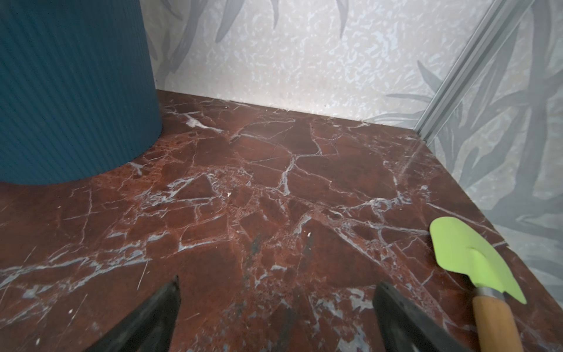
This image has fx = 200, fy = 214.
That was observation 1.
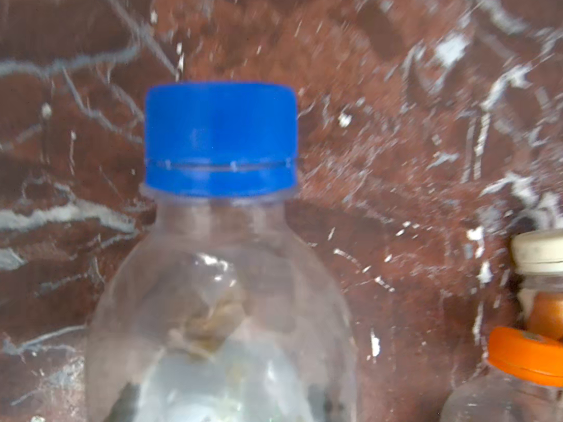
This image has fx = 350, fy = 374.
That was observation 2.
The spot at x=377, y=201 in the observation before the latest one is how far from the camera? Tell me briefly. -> 260 millimetres.
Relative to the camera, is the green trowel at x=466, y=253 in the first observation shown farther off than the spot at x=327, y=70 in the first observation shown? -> No
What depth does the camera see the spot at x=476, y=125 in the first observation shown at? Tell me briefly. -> Its depth is about 357 millimetres.
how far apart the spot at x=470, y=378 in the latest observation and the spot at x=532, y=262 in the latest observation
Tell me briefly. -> They're about 73 millimetres apart.
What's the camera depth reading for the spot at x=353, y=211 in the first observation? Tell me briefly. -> Depth: 244 millimetres.
